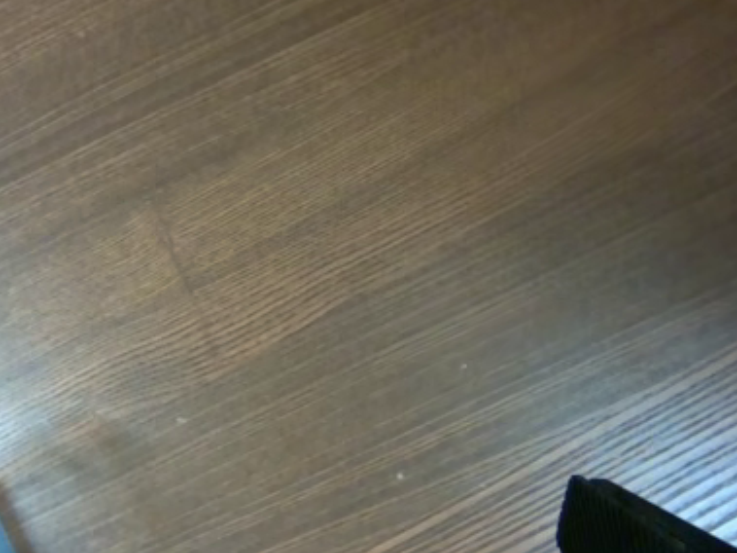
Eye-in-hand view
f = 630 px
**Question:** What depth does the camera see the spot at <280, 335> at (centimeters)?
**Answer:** 33.6 centimeters

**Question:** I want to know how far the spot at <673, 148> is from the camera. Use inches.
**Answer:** 14.5 inches

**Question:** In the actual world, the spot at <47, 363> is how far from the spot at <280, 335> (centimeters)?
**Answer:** 12.8 centimeters

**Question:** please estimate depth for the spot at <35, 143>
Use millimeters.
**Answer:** 330 millimeters

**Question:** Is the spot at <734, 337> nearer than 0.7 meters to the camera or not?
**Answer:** yes

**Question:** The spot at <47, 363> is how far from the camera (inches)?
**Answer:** 12.7 inches

